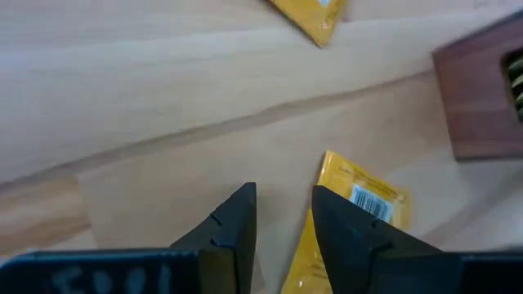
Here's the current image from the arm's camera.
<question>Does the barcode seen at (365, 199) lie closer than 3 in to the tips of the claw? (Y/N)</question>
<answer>Y.</answer>
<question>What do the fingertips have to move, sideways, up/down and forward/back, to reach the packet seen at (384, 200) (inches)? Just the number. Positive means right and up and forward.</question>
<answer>[+2.2, -0.8, +1.1]</answer>
